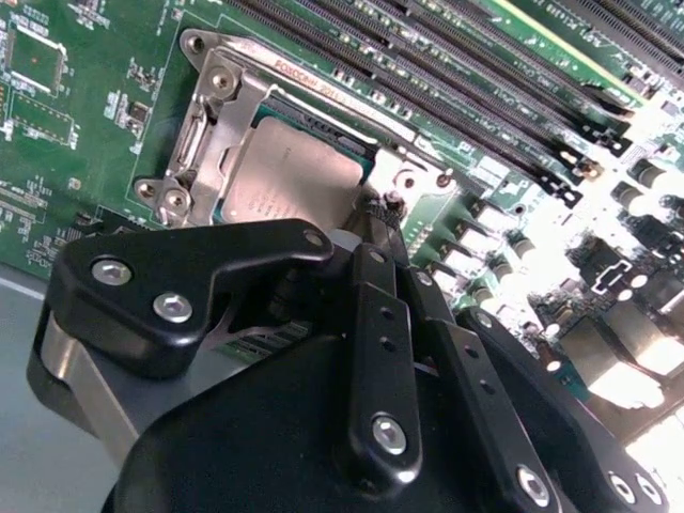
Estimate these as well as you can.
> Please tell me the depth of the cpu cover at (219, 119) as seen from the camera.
13.7 centimeters.
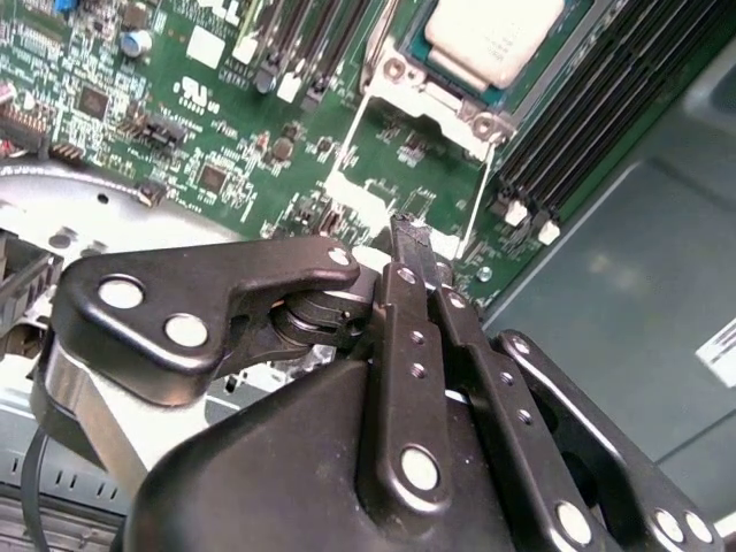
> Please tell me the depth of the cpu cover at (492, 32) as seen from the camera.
17.7 centimeters.
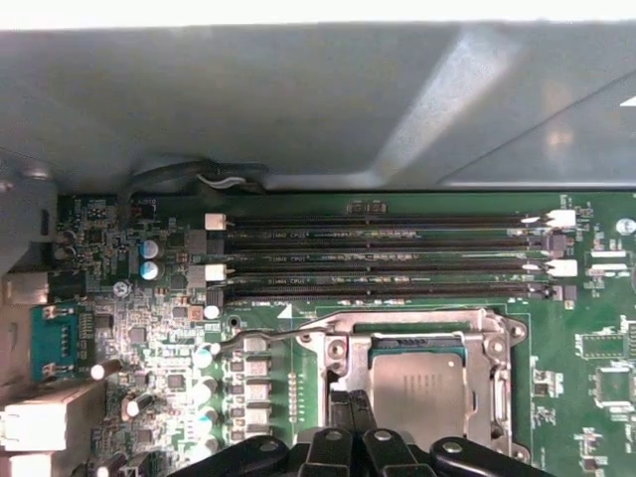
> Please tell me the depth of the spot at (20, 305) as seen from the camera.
15.6 centimeters.
